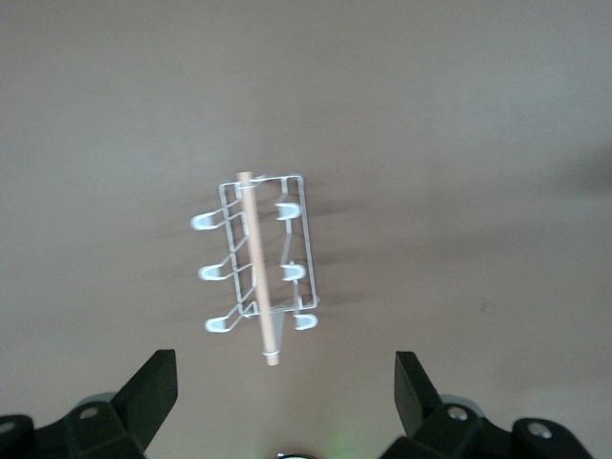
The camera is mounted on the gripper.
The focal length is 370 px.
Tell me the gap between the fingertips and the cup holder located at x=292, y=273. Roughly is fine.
about 0.31 m
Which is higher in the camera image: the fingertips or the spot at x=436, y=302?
the spot at x=436, y=302
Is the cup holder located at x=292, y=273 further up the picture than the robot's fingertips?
yes
